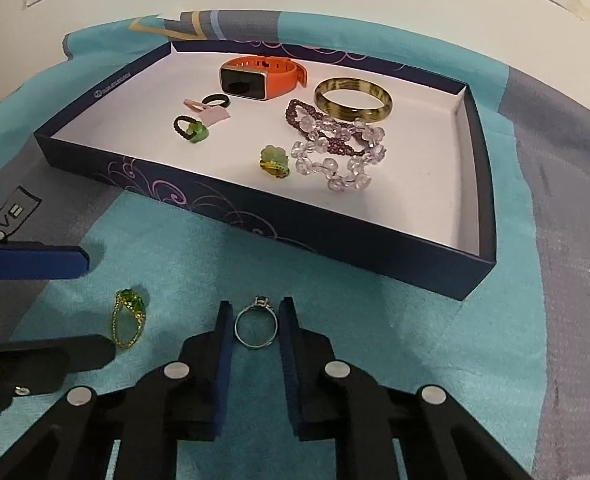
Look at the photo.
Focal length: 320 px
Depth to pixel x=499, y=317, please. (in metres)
0.127 metres
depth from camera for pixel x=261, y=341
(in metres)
0.122 metres
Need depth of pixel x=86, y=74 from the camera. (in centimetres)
31.6 centimetres
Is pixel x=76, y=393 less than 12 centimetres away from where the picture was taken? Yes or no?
Yes
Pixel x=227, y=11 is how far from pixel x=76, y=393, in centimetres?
40.3 centimetres
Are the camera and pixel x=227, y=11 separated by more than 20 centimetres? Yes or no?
Yes
